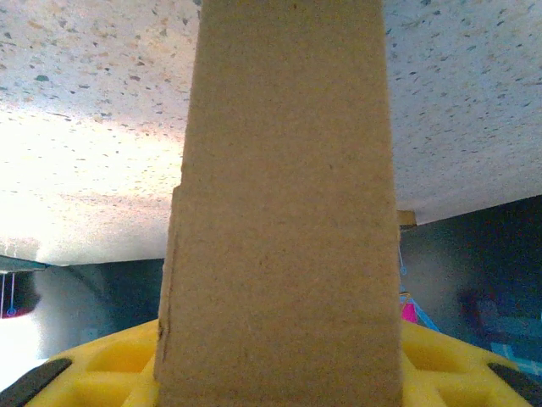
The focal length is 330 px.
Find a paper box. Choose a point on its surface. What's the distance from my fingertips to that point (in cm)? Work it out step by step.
Where the fingertips would meet: at (275, 324), depth ≈ 9.3 cm
Paper box: at (279, 212), depth ≈ 6.0 cm
Forward = object depth − fingertip depth = 6.0 − 9.3 = -3.3 cm
Right of the fingertips ≈ 0.0 cm
Down from the fingertips ≈ -3.3 cm
Straight-line distance = √(forward² + right² + down²) = √((-3.3)² + 0.0² + (-3.3)²) = 4.7 cm
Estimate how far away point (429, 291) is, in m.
0.631
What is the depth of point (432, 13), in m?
0.096
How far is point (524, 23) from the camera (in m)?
0.104
